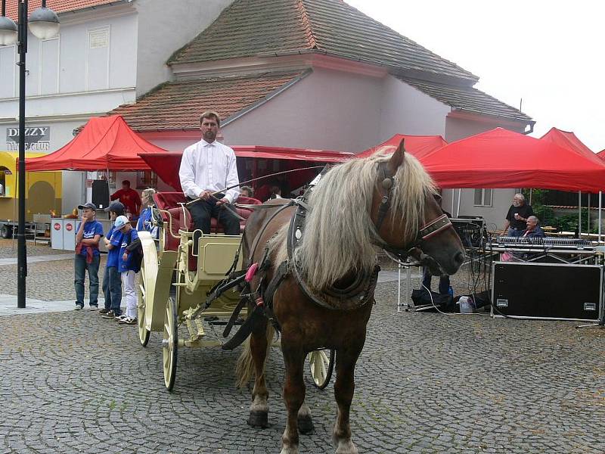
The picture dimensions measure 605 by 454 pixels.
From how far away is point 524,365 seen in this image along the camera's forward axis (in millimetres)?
7418

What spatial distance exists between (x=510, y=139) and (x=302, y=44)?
9.09 meters

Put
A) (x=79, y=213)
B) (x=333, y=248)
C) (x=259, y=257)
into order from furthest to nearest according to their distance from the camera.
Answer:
(x=79, y=213) → (x=259, y=257) → (x=333, y=248)

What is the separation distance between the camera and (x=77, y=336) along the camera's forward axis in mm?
8242

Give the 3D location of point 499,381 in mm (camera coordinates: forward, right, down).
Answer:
(6660, 1877, 1474)

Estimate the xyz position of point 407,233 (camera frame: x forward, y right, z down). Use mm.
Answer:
(3869, 584, 36)

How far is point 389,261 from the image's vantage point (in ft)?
53.3

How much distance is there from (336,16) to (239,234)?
1743 cm

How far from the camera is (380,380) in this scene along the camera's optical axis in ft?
21.6

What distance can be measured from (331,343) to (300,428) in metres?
1.03

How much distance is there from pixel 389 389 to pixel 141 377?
2248mm

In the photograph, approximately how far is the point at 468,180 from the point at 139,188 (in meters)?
13.1

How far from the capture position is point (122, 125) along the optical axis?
57.9 ft

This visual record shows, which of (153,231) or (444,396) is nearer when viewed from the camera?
(444,396)

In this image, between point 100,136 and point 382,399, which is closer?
point 382,399

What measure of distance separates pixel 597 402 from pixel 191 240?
3.80 metres

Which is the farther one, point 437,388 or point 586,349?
point 586,349

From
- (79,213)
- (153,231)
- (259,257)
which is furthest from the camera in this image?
(79,213)

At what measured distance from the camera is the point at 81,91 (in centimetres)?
2373

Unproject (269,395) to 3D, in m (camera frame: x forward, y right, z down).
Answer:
(5.91, -0.28, 1.42)

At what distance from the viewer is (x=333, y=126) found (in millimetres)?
19812

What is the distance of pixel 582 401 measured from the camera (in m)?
6.11

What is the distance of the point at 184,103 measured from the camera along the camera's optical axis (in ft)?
66.1
